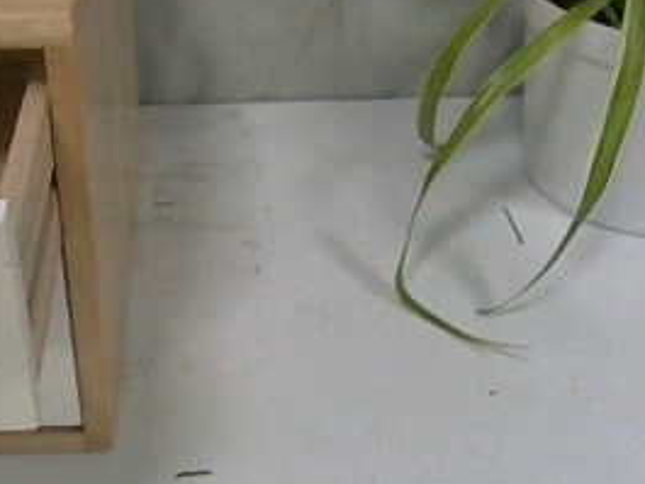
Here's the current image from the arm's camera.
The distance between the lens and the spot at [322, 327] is 20in.
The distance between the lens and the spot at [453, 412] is 19in.
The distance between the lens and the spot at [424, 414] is 18in.
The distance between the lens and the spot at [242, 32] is 26in.
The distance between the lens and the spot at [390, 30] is 26in.
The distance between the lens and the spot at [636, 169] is 22in.
